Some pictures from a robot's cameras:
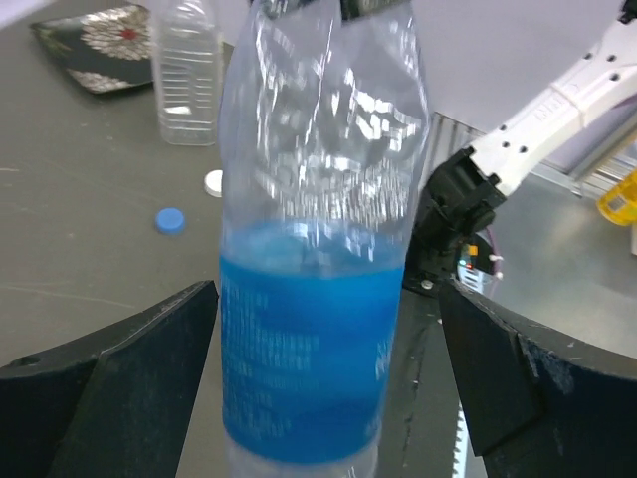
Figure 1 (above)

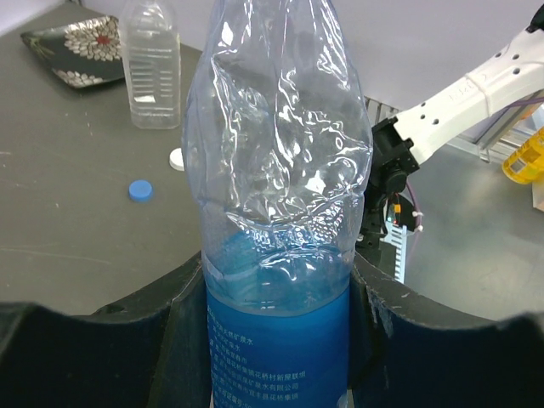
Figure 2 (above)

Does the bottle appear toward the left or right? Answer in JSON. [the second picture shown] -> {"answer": "left"}
